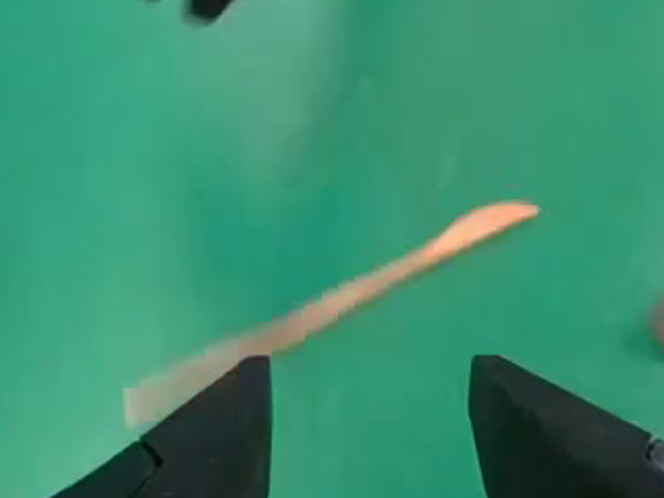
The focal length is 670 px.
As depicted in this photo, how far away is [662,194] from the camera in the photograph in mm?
366

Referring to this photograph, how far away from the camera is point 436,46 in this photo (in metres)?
0.40

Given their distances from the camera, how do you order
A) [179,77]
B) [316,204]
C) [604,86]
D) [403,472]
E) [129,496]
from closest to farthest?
[129,496] → [403,472] → [316,204] → [179,77] → [604,86]

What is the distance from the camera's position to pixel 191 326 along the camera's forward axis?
0.30 meters

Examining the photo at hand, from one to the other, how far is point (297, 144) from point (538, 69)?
15.5 cm

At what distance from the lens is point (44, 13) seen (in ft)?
1.25

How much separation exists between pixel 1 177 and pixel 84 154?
0.04 meters

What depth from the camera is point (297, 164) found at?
1.146ft

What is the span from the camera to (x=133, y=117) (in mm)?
353

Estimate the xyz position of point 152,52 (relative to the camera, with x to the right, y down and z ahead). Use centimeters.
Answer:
(-10.1, -10.9, 37.6)

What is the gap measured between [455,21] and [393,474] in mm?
273

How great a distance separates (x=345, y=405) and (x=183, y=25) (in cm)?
23.8

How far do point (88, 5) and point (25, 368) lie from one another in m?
0.22

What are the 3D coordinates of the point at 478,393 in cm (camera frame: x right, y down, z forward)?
(2.3, 2.3, 10.5)

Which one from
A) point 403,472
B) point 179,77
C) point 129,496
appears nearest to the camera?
point 129,496

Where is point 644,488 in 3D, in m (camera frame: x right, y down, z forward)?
(0.030, 0.023, 0.064)

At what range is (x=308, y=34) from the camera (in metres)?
0.40

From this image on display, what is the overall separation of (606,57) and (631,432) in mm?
384

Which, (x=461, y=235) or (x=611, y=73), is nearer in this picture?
(x=461, y=235)

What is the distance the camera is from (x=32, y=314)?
294 mm

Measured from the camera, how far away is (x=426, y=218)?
0.34m

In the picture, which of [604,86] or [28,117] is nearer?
[28,117]
